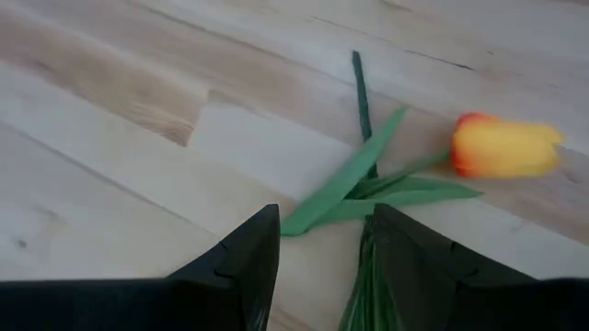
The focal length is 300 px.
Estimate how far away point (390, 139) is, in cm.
17.6
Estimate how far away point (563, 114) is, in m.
0.16
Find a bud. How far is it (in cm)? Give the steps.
Pixel: (502, 146)
Edges: (452, 141), (557, 160)
Span in the image = sqrt((557 - 452)^2 + (160 - 141)^2) = 107 px
Real span: about 4.9 cm
Depth = focal length * real span / span in the image = 300 * 4.9 / 107 = 13.7 cm
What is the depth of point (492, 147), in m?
0.14
